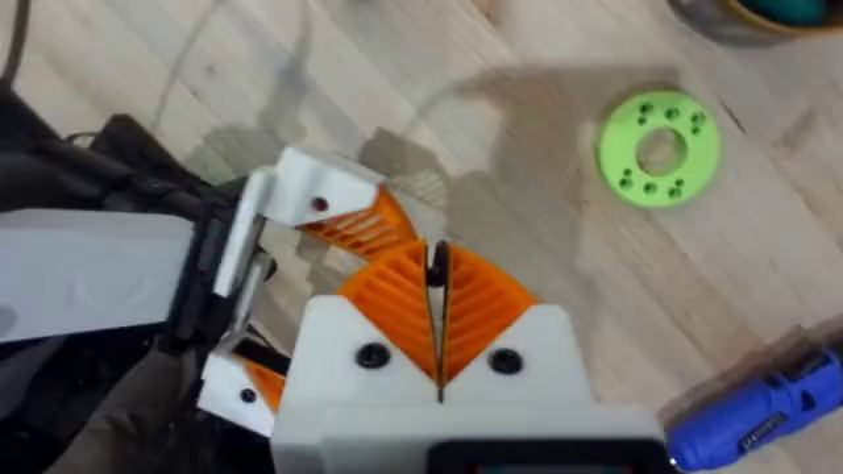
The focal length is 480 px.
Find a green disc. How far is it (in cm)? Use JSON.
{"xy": [665, 109], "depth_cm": 36.0}
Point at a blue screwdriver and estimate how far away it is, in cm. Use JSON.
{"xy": [783, 400], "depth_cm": 38.8}
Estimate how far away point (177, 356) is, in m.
0.27
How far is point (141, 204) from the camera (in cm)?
26.1
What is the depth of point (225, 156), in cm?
43.9
